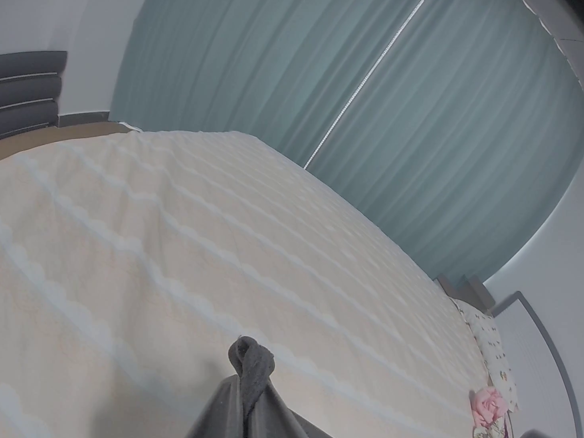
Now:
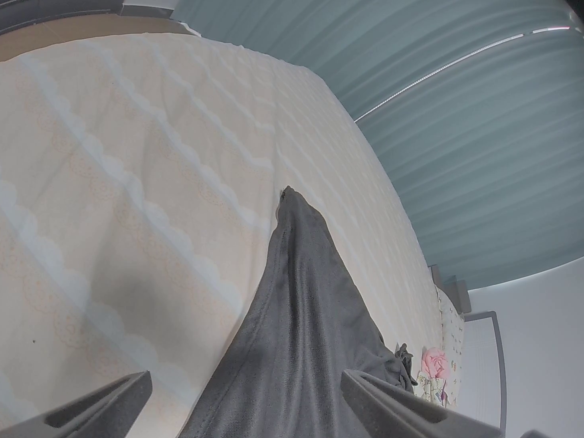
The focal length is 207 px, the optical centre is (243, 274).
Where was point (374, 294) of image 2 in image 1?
[390, 419]
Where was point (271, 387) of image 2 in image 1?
out of view
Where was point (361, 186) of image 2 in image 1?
[330, 247]
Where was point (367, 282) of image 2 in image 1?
[375, 413]
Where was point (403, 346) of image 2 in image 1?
out of view
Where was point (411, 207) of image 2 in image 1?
[394, 228]
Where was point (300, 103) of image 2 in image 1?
[219, 173]
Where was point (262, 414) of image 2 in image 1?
out of view
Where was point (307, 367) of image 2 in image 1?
out of view
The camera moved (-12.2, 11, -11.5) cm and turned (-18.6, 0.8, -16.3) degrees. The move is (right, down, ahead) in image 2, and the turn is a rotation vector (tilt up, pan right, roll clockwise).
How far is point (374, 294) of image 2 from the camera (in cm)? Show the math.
In image 1: (390, 419)
Lens distortion: too large to triangulate
Depth: about 35.5 cm
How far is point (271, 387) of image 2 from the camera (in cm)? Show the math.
In image 1: out of view, so can't triangulate
Depth: about 16.2 cm
